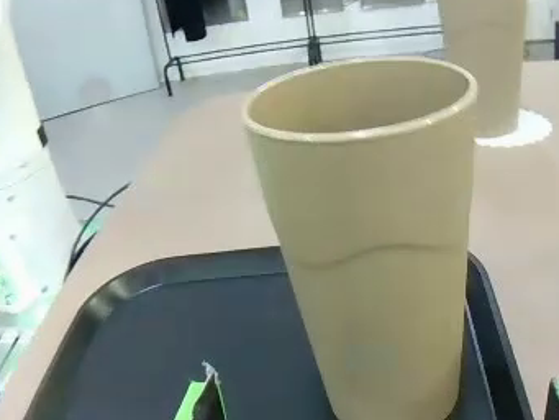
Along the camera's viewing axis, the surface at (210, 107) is 757 millimeters out.
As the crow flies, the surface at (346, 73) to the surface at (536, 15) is 3900 millimeters.
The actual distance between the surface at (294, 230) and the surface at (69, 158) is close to 3262 millimeters.
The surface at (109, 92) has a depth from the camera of 4065 millimeters.
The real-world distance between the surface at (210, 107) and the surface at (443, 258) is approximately 591 millimeters.
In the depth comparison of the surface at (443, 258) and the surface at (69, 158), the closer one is the surface at (443, 258).
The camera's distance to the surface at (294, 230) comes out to 209 millimeters.
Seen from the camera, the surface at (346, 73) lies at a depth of 245 millimeters.
